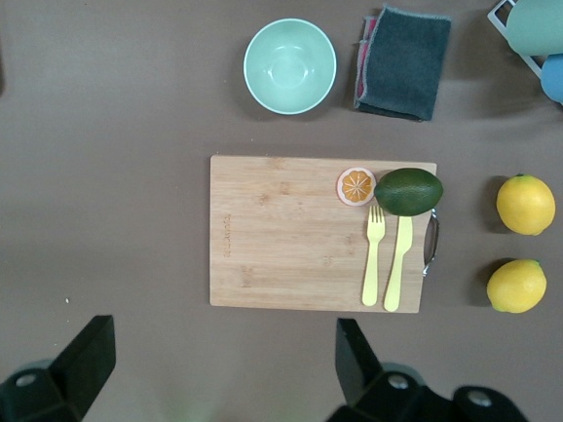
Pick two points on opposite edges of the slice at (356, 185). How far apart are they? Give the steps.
Actual span ≈ 5.6 cm
Opposite edges: (356, 168), (356, 206)
Span in the image = 206 - 168 = 38 px
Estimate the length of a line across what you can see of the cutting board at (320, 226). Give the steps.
Actual span ≈ 23.7 cm
Opposite edges: (318, 310), (323, 159)
Span in the image = √((323 - 318)² + (310 - 159)²) = 151 px
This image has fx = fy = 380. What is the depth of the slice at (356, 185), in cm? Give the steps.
Depth = focal length · actual span / span in the image = 380 · 5.6 / 38 = 56.0 cm
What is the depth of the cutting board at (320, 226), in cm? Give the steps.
Depth = focal length · actual span / span in the image = 380 · 23.7 / 151 = 59.6 cm
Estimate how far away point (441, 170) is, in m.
0.554
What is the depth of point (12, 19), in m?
0.539
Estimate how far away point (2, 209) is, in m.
0.592
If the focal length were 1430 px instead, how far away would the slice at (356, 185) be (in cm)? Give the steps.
Depth = focal length · actual span / span in the image = 1430 · 5.6 / 38 = 210.7 cm
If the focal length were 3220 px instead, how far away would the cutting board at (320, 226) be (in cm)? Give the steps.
Depth = focal length · actual span / span in the image = 3220 · 23.7 / 151 = 505.4 cm
